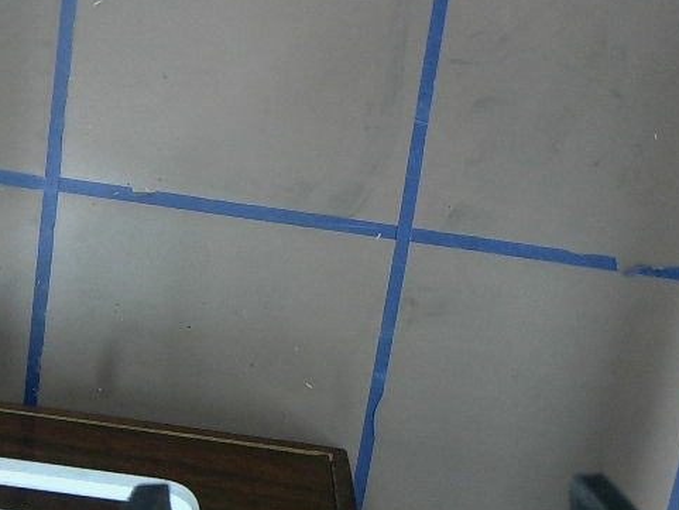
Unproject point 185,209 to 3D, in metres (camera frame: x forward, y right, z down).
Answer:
(0.445, -0.105, -0.031)

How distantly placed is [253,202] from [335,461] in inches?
7.36

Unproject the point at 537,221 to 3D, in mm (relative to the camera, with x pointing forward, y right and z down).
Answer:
(461, 137, -24)

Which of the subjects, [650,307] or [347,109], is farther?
[650,307]

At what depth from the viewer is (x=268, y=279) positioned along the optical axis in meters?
0.456

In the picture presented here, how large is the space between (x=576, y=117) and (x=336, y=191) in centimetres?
17.1

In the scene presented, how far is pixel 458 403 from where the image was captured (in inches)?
18.78

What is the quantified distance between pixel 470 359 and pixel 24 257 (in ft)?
1.050

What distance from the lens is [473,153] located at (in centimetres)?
45.1

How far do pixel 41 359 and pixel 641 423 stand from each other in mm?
435

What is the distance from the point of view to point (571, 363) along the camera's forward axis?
478mm

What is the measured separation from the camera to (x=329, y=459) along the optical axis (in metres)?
0.456

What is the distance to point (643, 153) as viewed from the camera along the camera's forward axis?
458 millimetres

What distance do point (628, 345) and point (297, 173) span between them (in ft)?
0.878

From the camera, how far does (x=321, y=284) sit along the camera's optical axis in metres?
0.458

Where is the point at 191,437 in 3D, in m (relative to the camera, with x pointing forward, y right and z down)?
(0.452, -0.103, 0.126)

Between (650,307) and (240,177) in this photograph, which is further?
(650,307)

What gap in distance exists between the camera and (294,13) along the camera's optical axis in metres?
0.431

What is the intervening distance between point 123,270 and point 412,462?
250 mm

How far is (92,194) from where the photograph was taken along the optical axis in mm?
440
